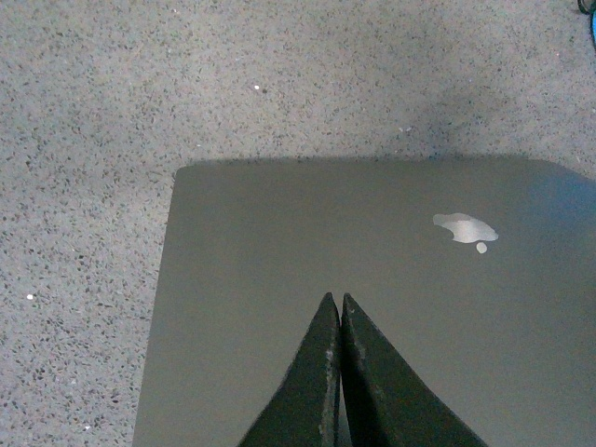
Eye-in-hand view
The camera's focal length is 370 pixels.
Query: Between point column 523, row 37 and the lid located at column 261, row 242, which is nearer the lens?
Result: Looks like the lid located at column 261, row 242.
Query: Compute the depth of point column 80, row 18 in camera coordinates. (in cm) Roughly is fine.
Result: Roughly 26 centimeters.
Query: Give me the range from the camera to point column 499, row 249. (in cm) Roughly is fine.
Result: Somewhere near 29 centimeters.
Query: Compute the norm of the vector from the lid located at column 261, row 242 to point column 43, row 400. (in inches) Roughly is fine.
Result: Around 6 inches.
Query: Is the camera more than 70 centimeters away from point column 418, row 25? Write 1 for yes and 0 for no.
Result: 0
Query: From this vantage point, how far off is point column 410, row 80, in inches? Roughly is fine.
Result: I'd estimate 12 inches.
